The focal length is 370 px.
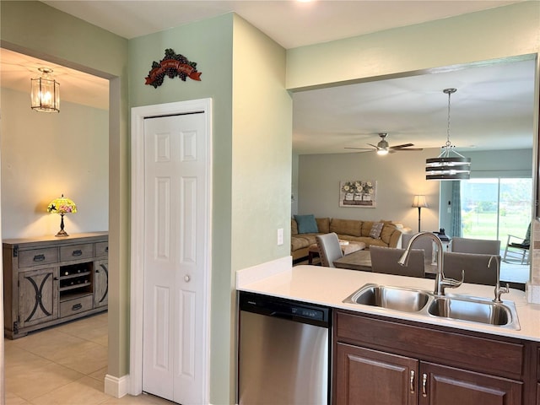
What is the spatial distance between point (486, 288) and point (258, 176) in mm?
1690

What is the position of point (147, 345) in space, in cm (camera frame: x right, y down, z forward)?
(-87, 101, 258)

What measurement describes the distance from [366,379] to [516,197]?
775 cm

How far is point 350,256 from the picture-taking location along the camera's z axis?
4465 millimetres

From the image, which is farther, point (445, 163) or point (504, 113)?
point (504, 113)

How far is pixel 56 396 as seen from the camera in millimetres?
2590

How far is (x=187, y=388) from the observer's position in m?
2.40

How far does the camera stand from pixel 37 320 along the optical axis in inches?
148

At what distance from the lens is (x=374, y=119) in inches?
198

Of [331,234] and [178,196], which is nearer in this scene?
[178,196]

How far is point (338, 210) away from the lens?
8.93m

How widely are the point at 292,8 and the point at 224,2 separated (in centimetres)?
40

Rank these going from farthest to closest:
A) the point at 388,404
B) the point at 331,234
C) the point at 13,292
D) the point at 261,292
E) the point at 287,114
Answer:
the point at 331,234
the point at 13,292
the point at 287,114
the point at 261,292
the point at 388,404

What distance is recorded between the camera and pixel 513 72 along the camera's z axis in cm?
318

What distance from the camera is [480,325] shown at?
1.69m

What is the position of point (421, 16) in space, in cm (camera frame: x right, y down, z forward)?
(92, -113, 223)

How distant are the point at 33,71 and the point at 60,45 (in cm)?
149

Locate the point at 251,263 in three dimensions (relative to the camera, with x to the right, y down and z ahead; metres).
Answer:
(-0.12, 0.41, 2.45)

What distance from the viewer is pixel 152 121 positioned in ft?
8.36

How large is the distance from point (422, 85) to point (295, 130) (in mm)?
2569

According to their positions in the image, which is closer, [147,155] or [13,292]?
[147,155]

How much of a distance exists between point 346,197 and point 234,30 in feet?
22.8

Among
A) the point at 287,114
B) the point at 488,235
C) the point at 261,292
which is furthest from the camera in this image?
the point at 488,235
